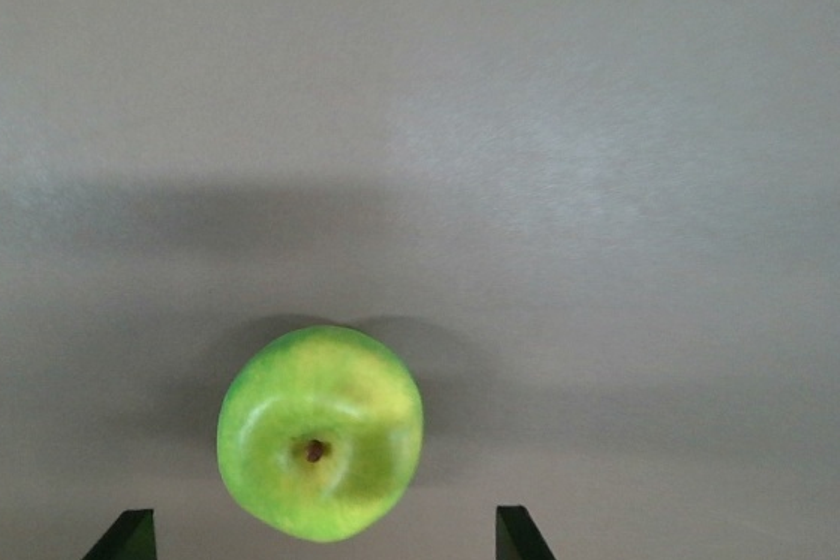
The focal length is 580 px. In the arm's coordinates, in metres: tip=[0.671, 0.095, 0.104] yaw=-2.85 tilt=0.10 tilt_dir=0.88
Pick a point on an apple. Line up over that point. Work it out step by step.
Apple: pixel (322, 414)
Spot straight below the gripper: (341, 457)
Offset right in the picture: about -0.007 m
Offset up in the picture: about 0.017 m
Picture right, in the arm's axes = (cos(yaw), sin(yaw)) = (cos(-2.85), sin(-2.85)) = (-0.958, -0.287)
Picture up, in the arm's axes = (-sin(yaw), cos(yaw)) = (0.287, -0.958)
Move = offset right * picture right + offset up * picture up = -0.007 * (-0.958, -0.287) + 0.017 * (0.287, -0.958) = (0.012, -0.014) m
Goal = tip + move = (0.671, 0.095) + (0.012, -0.014) = (0.683, 0.081) m
Length of the move = sqrt(0.012^2 + (-0.014)^2) = 0.018 m
Lined up before the move (within 0.02 m)? 0.018 < 0.02, so yes
